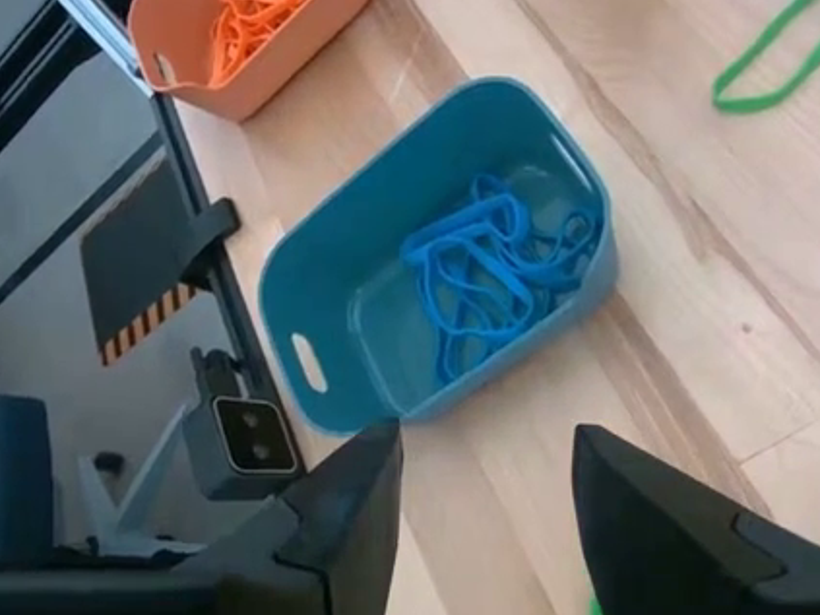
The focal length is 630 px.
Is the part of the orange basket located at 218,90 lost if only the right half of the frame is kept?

yes

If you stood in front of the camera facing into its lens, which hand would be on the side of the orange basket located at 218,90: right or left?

right

